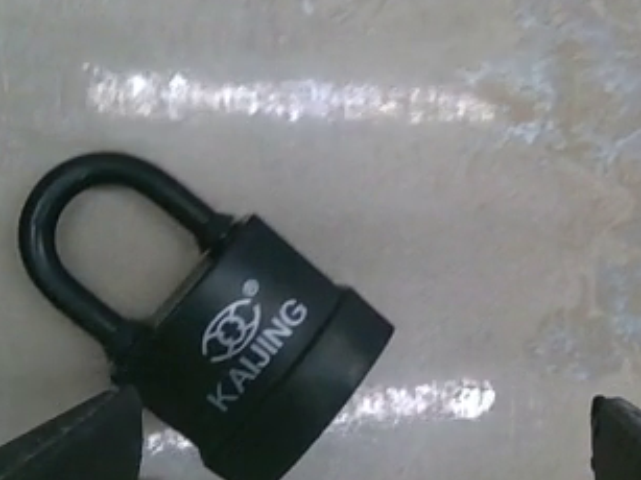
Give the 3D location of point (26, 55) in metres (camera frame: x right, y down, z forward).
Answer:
(-0.069, -0.044, 0.203)

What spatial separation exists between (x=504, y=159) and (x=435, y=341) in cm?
5.8

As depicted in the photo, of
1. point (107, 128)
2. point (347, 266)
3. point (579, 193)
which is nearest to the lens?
point (107, 128)

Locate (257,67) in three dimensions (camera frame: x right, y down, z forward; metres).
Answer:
(-0.016, -0.045, 0.219)

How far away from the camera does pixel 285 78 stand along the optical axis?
22.2 cm

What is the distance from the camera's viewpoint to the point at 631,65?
0.25 metres

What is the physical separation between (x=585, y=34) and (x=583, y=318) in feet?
0.29

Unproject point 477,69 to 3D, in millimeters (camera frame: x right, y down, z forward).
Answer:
(46, -50, 238)

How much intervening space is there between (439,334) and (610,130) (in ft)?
0.28

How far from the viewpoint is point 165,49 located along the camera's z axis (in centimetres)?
21.2

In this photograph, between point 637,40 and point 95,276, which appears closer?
point 95,276

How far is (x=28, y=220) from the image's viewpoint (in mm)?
195

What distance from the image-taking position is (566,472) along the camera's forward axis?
10.08 inches

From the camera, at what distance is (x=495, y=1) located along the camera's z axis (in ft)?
0.78

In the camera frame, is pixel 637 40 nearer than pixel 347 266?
No

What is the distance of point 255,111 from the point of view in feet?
0.72

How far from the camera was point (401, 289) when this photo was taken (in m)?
0.23

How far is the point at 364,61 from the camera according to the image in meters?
0.23

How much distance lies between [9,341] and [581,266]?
0.17m

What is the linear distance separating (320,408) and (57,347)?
6.7 cm

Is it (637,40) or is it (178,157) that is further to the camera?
(637,40)

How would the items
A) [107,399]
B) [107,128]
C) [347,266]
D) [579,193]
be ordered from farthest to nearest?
[579,193]
[347,266]
[107,128]
[107,399]
